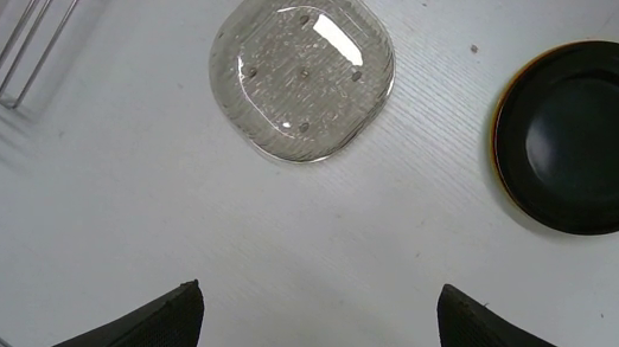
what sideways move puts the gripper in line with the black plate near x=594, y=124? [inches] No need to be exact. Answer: Taken left-right from the claw, the black plate near x=594, y=124 is located 8 in to the right.
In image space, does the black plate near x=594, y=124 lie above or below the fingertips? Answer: In the picture, the black plate near x=594, y=124 is above the fingertips.
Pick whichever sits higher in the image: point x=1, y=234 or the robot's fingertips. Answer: Point x=1, y=234 is higher in the image.
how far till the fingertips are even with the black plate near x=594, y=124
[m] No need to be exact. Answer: Along where the gripper points, the separation between its tips and the black plate near x=594, y=124 is 0.23 m.
